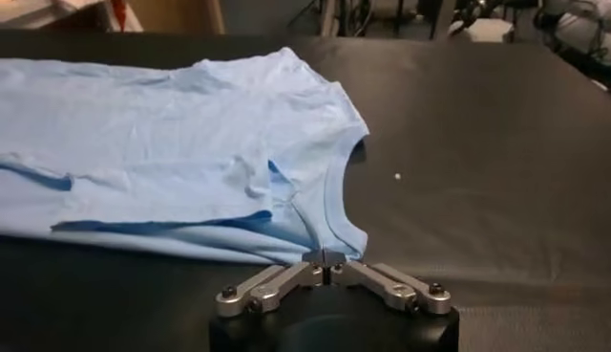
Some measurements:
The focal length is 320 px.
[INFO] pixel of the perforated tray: No perforated tray in this image
[INFO] the spot at pixel x=209, y=198 / the neckline at x=337, y=220 distance: 11.0 cm
